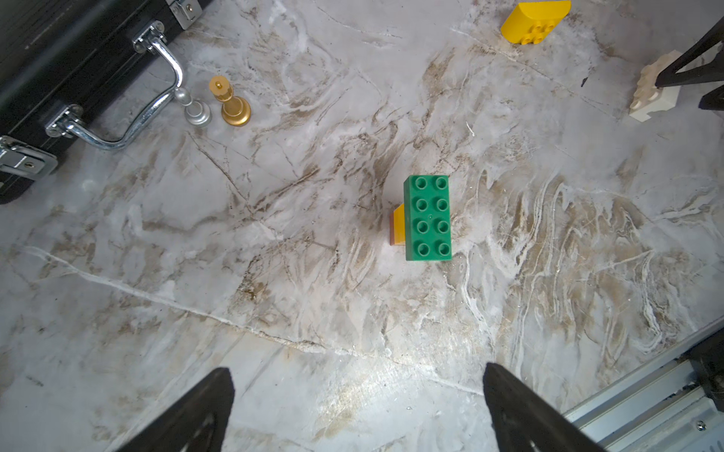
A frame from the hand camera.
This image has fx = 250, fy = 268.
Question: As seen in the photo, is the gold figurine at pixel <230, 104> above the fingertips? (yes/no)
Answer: yes

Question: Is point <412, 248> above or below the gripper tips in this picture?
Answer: above

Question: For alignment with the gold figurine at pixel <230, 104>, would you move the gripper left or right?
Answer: left

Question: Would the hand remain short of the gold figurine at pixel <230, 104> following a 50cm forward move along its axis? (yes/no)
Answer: no

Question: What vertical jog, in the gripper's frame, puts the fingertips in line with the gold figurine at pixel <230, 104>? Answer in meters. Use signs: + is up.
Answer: +0.083

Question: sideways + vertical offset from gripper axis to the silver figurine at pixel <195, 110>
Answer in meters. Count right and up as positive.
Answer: -0.160, +0.078

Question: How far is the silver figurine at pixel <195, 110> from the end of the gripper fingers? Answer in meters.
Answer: 0.279

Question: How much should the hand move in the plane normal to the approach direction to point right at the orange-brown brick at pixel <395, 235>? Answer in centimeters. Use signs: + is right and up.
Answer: +3.7, -2.5

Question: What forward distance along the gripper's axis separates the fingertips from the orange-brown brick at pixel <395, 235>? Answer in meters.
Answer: 0.161

